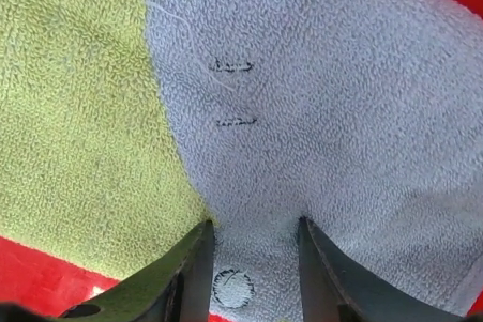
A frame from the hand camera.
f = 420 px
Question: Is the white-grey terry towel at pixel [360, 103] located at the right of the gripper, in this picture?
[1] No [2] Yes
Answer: [2]

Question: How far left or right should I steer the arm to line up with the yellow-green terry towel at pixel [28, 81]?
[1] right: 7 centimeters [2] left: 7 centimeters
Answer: [2]

